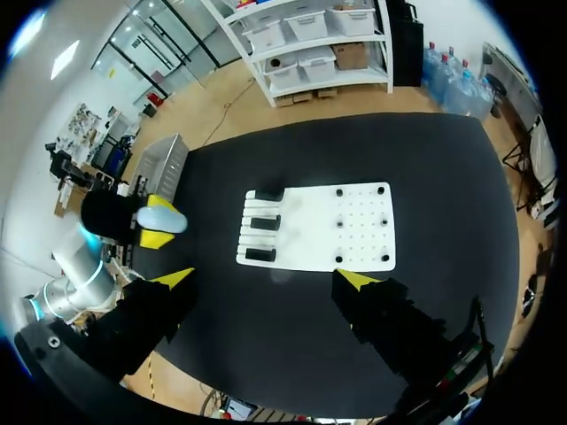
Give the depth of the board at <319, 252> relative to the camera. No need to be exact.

31 centimetres

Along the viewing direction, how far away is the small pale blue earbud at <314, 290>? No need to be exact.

not in the image

